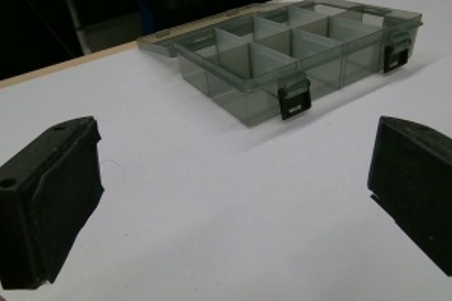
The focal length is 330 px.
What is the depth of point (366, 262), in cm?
15.2
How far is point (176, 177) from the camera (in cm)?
21.7
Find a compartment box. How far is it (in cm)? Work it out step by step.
Pixel: (267, 55)
Edge pixels: (190, 82), (420, 24)
Size in the image = sqrt((420 - 190)^2 + (82 - 24)^2) = 237 px
Actual size: about 21.5 cm
Depth = focal length * actual size / size in the image = 330 * 21.5 / 237 = 29.9 cm
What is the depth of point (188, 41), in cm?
33.7
